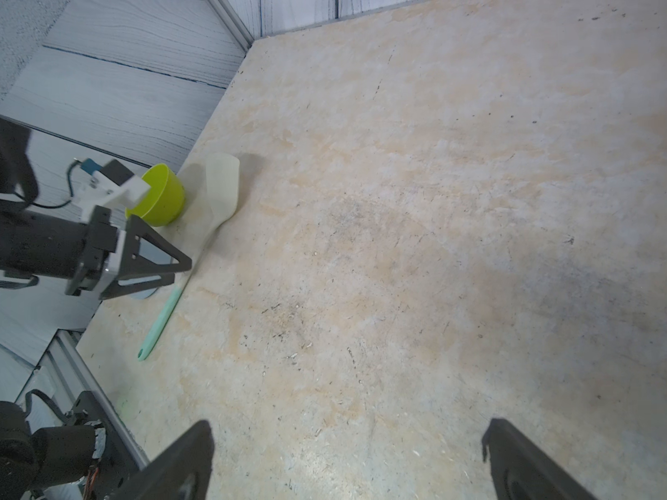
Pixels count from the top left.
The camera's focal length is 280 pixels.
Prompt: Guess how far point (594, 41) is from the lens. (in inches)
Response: 10.6 in.

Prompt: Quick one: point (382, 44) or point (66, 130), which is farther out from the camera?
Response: Point (66, 130).

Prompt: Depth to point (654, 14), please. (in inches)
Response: 9.8 in.

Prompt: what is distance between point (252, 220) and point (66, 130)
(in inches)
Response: 16.4 in.

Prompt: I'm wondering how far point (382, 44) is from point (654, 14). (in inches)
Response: 11.8 in.

